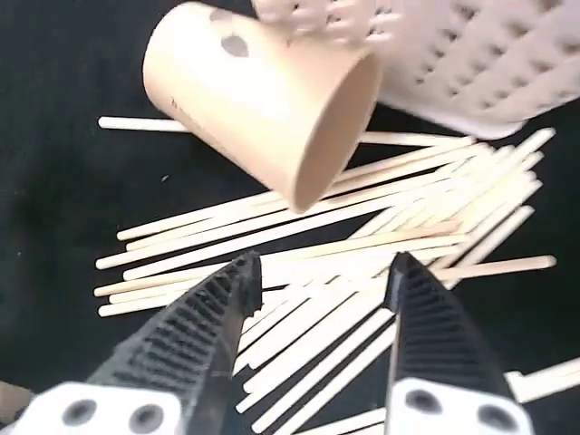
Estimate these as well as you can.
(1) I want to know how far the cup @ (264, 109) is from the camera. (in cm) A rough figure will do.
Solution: The depth is 15 cm.
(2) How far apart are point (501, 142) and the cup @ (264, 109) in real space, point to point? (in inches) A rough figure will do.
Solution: That's roughly 5 in.
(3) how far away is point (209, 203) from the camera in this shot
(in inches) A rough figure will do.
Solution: Roughly 9 in from the viewpoint.
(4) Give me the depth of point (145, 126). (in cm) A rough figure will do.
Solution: Roughly 23 cm from the viewpoint.
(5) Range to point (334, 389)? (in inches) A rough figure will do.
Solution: 8 in from the camera.
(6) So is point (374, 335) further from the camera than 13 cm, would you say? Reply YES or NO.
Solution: YES
